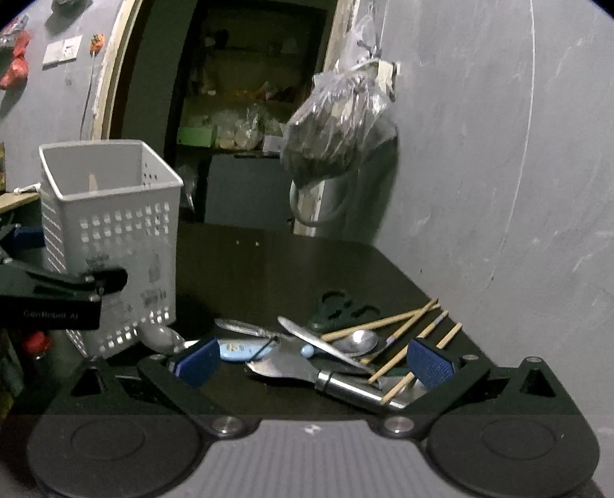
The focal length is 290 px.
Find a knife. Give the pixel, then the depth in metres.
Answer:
(312, 339), 0.266 metres

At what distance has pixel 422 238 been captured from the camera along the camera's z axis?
49.7 centimetres

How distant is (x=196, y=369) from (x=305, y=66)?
2.128 m

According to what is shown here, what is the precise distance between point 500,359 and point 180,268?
441mm

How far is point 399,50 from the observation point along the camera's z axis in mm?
620

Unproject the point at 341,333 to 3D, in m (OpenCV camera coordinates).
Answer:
(0.035, 0.087, 0.290)

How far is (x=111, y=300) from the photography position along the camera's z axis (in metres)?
0.196

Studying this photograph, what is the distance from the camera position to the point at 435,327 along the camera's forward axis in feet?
1.159

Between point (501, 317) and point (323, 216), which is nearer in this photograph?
point (501, 317)

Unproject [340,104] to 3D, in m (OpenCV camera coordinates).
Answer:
(0.067, -0.296, 0.544)

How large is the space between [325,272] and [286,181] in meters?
0.829

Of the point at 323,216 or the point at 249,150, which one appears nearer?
the point at 323,216

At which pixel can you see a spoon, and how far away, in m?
(357, 342), 0.273 m

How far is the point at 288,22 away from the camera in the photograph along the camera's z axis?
1646 millimetres

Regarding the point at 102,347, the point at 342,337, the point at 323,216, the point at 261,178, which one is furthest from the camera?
the point at 261,178

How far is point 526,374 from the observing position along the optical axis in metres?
0.060

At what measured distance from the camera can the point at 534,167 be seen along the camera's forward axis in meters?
0.261

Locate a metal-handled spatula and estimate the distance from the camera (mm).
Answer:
[329,378], 216 mm

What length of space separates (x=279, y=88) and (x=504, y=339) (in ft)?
6.592

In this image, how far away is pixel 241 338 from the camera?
269 mm

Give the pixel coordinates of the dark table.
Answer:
(269, 263)

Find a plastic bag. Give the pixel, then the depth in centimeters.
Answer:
(333,129), 54.6 centimeters
